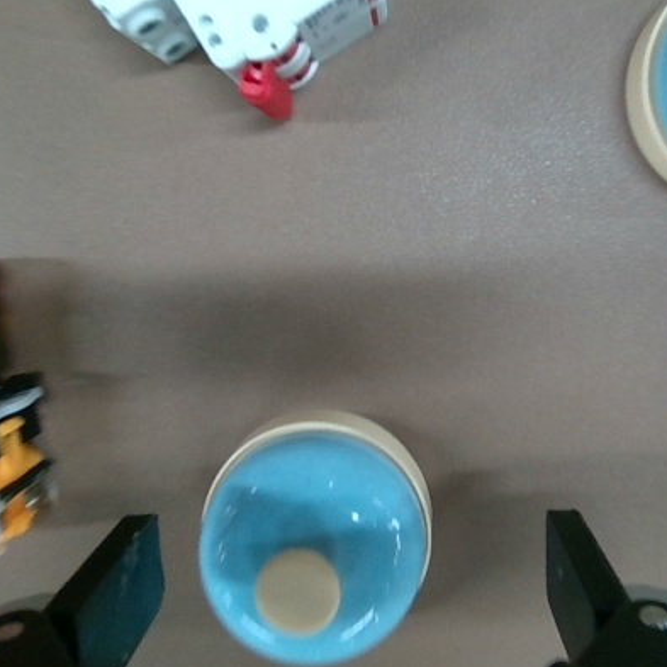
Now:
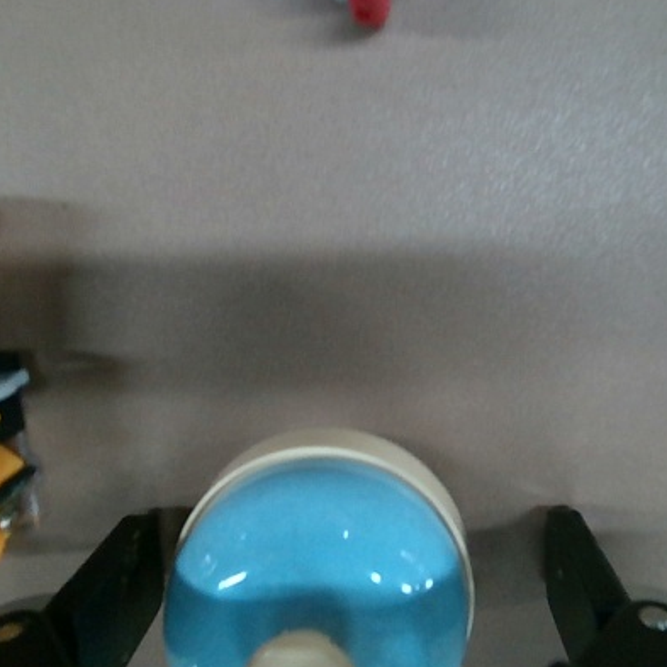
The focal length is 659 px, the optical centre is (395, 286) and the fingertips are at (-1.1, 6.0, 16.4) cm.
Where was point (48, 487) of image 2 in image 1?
[63, 475]
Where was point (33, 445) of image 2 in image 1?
[49, 443]
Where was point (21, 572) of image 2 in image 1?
[45, 540]
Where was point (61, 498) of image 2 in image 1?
[73, 482]
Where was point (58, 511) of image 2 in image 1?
[71, 493]
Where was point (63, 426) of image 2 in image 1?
[72, 427]
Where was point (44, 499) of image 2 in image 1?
[61, 485]
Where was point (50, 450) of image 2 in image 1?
[62, 446]
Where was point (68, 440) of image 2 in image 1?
[75, 438]
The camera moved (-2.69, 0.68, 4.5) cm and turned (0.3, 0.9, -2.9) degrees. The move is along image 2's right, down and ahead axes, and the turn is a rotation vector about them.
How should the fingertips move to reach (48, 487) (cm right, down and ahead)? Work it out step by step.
Same point in image 1: (63, 475)
Lens distortion: small
Corrected for the turn = (63, 475) rotated by (-0.3, -0.9, 2.9) degrees = (40, 463)
Disparity in y = 463 - 487 = -24 px
Pixels from centre = 463 - 286 = 177 px
Depth = (focal length * move down - pixels from centre * move ahead) / disparity = (659 * 0.68 - 177 * 4.5) / (-24) = (448.12 - 796.5) / (-24) = -348.38 / (-24) = 14.5 cm
Right of the camera = (x - centre x) * depth / focal length = (48 - 395) * 14.5 / 659 = -7.6 cm
Down from the camera = (y - centre y) * depth / focal length = (487 - 286) * 14.5 / 659 = 4.4 cm
Offset = (right, down, depth) - fingertips = (-7.6, 4.4, 14.5) - (-1.1, 6.0, 16.4) = (-6.5, -1.6, -1.9) cm
Between the fingers? no
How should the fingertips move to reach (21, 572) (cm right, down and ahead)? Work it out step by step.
Same point in image 1: (45, 540)
Lens distortion: small
Corrected for the turn = (45, 540) rotated by (-0.3, -0.9, 2.9) degrees = (18, 528)
Disparity in y = 528 - 572 = -44 px
Pixels from centre = 528 - 286 = 242 px
Depth = (focal length * move down - pixels from centre * move ahead) / disparity = (659 * 0.68 - 242 * 4.5) / (-44) = (448.12 - 1089) / (-44) = -640.88 / (-44) = 14.6 cm
Right of the camera = (x - centre x) * depth / focal length = (21 - 395) * 14.6 / 659 = -8.3 cm
Down from the camera = (y - centre y) * depth / focal length = (572 - 286) * 14.6 / 659 = 6.3 cm
Offset = (right, down, depth) - fingertips = (-8.3, 6.3, 14.6) - (-1.1, 6.0, 16.4) = (-7.2, 0.3, -1.8) cm
Between the fingers? no
